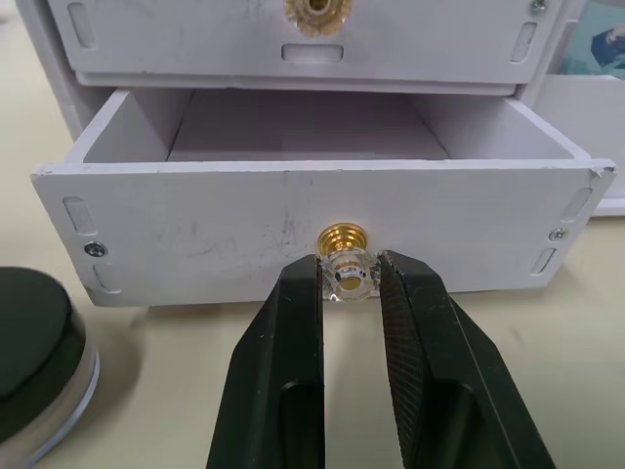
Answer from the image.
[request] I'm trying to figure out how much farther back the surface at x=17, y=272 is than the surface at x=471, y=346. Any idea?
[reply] 4.1 centimeters
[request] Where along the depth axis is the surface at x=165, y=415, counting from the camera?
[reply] 10.1 centimeters
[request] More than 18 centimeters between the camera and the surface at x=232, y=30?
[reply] No
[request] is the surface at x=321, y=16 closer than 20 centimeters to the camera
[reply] Yes
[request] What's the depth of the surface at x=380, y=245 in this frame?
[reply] 10.5 centimeters
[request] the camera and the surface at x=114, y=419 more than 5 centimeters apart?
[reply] Yes
